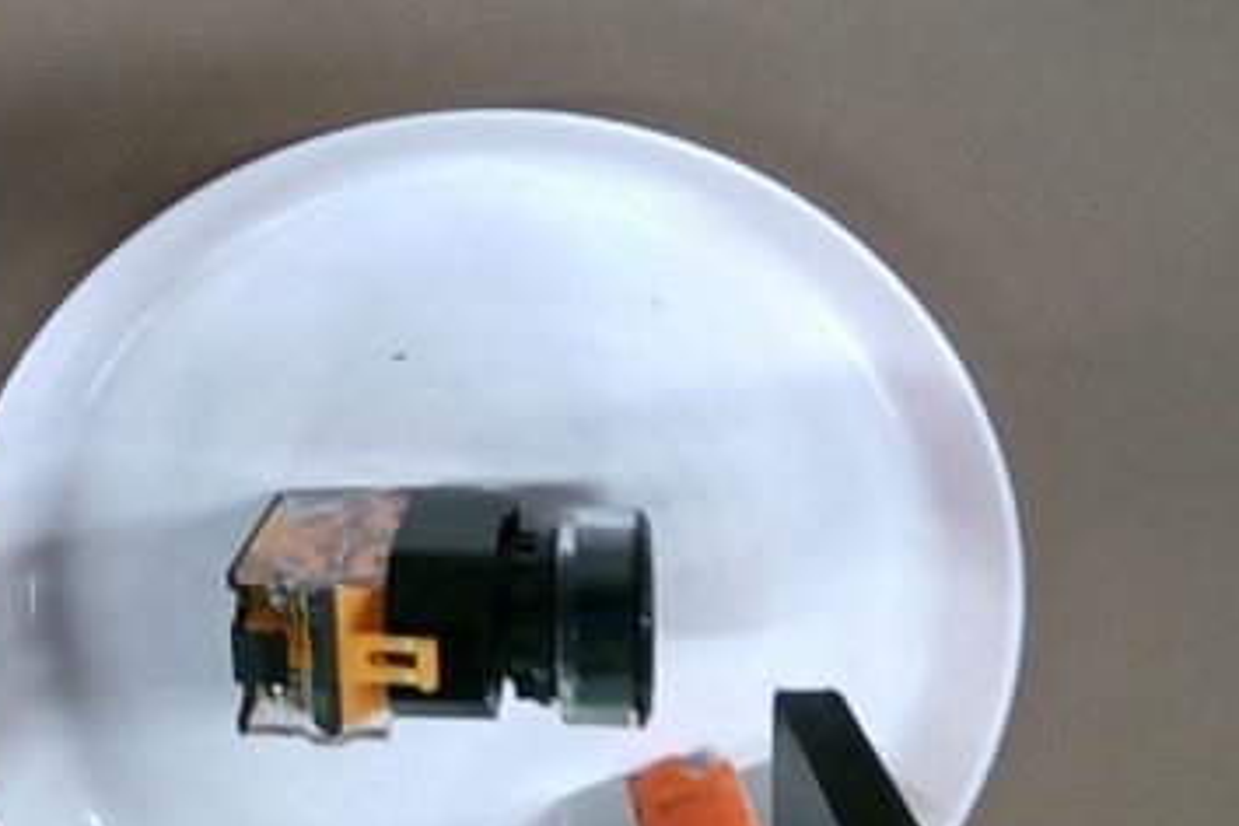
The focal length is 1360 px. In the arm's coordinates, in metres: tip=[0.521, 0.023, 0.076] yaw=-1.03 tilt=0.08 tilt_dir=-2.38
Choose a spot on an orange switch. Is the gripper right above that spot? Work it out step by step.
Orange switch: pixel (439, 617)
Spot straight below the gripper: (386, 530)
Offset right in the image ≈ 0.008 m
Offset up in the image ≈ -0.010 m
Image right, in the arm's axes = (cos(yaw), sin(yaw)) = (cos(-1.03), sin(-1.03)) = (0.515, -0.857)
Image up, in the arm's axes = (-sin(yaw), cos(yaw)) = (0.857, 0.515)
Move = offset right × image right + offset up × image up = 0.008 × (0.515, -0.857) + (-0.010) × (0.857, 0.515) = (-0.004, -0.012) m
New position = tip + move = (0.521, 0.023) + (-0.004, -0.012) = (0.517, 0.011) m
Length of the move = √((-0.004)² + (-0.012)²) = 0.013 m
Lined up (within 0.02 m)? 0.013 < 0.02, so yes
